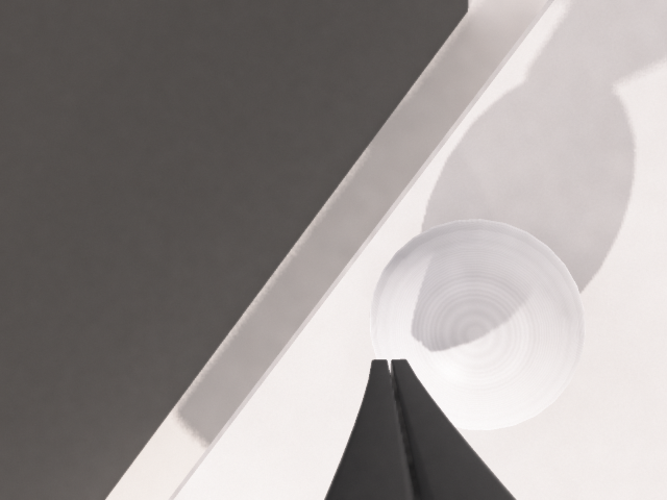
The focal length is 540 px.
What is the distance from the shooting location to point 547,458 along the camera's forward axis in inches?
6.74

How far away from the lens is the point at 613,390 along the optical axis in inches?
6.59

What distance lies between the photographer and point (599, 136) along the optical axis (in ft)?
0.56

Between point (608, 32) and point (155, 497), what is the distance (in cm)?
106.7

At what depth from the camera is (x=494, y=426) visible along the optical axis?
136 mm

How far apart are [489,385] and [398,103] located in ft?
2.77

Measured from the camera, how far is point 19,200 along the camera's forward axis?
1.164 ft

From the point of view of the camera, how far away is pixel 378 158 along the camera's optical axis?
0.93m

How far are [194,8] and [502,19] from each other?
2.191 ft

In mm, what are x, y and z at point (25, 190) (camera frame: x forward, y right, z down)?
(353, -200, -39)

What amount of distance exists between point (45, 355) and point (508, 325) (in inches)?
19.73

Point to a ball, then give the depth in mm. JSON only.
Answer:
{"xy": [480, 321], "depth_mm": 122}

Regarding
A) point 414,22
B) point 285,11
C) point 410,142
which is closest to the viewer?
point 285,11

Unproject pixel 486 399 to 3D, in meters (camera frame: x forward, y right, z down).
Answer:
(0.126, 0.035, 0.035)

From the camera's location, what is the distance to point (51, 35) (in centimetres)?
29.6

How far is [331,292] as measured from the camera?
0.619 ft

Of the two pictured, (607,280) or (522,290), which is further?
(607,280)

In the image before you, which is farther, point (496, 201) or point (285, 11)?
point (285, 11)
